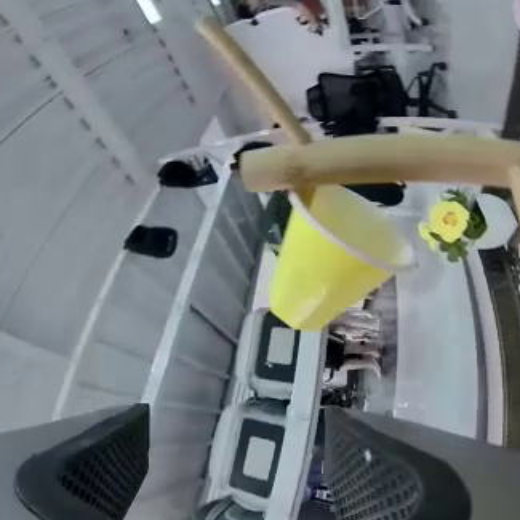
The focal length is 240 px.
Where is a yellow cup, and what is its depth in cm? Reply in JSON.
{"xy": [343, 247], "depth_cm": 9.4}
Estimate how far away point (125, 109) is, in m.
2.09
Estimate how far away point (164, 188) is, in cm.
126.8
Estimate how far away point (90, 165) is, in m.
1.88
